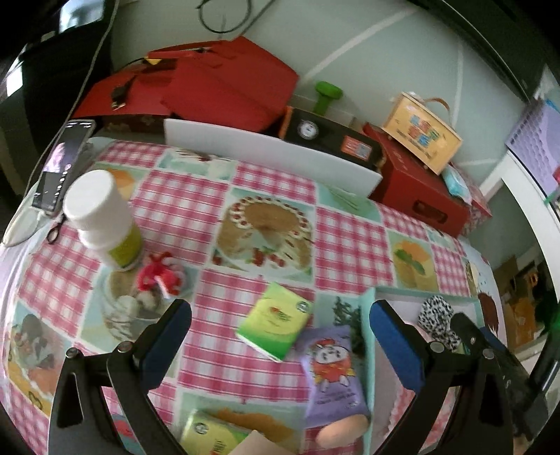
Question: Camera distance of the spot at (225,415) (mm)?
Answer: 139 millimeters.

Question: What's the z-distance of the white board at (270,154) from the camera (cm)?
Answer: 34.0 centimeters.

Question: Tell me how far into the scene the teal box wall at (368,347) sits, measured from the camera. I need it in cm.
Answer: 19.6 centimeters.

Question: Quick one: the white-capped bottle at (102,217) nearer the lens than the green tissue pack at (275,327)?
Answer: Yes.

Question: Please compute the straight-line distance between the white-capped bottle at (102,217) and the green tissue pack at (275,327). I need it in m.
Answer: 0.168 meters.

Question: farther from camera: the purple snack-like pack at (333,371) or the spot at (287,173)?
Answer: The spot at (287,173).

